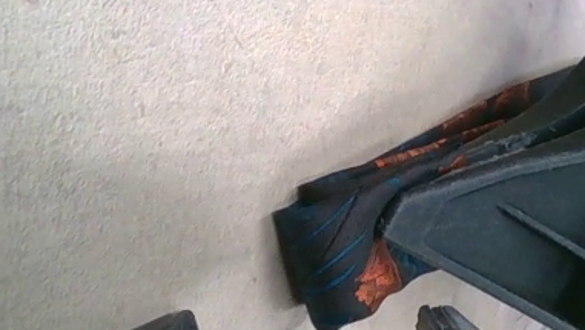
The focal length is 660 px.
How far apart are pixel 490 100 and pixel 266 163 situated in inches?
4.84

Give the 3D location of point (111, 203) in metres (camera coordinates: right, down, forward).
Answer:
(-0.035, 0.008, 0.132)

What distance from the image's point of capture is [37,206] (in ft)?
0.395

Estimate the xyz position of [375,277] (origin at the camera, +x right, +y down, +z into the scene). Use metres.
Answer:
(0.023, 0.030, 0.176)

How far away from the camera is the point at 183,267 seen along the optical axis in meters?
0.148

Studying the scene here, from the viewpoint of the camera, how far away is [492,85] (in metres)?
0.259

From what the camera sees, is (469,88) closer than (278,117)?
No

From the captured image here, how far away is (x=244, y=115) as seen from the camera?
157mm

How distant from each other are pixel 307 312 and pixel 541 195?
0.249ft

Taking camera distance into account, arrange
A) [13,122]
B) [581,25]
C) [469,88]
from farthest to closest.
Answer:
1. [581,25]
2. [469,88]
3. [13,122]

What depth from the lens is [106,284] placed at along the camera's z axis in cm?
13.4

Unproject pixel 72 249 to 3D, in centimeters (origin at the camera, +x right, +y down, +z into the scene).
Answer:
(-4.1, 1.6, 12.7)

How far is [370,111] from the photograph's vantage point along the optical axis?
19.6cm

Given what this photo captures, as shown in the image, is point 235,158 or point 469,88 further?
point 469,88

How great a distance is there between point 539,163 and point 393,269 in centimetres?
5.1

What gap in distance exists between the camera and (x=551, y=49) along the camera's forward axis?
0.303 metres

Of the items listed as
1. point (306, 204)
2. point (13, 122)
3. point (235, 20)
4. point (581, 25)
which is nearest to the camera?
point (13, 122)

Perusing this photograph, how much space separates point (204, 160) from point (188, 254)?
0.83 inches

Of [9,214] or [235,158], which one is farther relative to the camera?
[235,158]

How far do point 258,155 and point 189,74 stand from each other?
0.029 meters

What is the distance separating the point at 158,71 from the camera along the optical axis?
0.137 meters

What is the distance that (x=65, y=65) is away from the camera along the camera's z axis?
12.1cm
